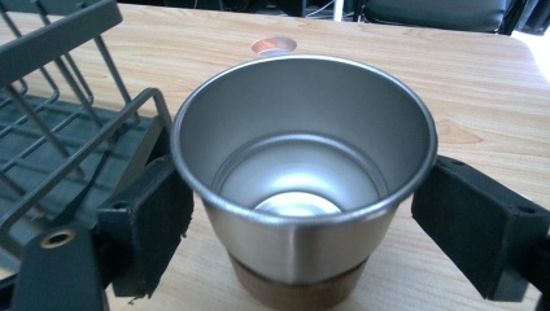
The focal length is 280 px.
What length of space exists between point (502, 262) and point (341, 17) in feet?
6.260

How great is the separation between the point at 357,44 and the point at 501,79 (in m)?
0.134

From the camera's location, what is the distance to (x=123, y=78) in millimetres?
278

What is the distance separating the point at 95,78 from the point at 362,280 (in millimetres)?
299

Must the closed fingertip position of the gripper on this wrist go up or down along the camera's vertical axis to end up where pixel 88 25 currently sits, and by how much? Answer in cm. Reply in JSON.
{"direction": "up", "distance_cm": 5.6}

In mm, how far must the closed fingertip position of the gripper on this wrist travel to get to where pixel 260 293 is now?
52

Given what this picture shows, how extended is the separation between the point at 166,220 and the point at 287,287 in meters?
0.047

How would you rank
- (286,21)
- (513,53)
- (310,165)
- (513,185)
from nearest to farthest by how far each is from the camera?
(310,165)
(513,185)
(513,53)
(286,21)

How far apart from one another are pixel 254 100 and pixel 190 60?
0.217 meters

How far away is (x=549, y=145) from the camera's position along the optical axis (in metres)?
0.186

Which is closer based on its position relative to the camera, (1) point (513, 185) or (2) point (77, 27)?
(2) point (77, 27)

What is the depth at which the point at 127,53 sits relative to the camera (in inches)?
12.42

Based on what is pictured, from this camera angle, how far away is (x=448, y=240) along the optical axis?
0.259ft

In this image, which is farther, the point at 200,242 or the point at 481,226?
the point at 200,242

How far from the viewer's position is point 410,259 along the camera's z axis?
13.8cm

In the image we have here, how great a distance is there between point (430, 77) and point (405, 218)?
6.22 inches

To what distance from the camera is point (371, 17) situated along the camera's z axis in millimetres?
863

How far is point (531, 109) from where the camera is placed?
213mm

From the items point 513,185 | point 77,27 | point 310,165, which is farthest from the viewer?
point 513,185

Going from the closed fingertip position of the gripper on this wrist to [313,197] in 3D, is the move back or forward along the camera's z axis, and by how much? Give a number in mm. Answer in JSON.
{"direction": "forward", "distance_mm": 30}

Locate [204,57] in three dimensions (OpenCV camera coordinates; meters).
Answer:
(-0.075, -0.104, 0.300)

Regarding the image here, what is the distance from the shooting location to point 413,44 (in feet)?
0.968

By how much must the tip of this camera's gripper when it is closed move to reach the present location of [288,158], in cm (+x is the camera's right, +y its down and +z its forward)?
(-0.2, -0.5, 2.3)

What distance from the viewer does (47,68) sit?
30.6cm

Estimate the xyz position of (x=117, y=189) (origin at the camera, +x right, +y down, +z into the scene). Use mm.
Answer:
(-79, 18, 141)

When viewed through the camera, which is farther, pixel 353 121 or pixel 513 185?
pixel 513 185

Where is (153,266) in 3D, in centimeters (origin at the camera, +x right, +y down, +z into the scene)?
(-3.0, 2.8, 7.0)
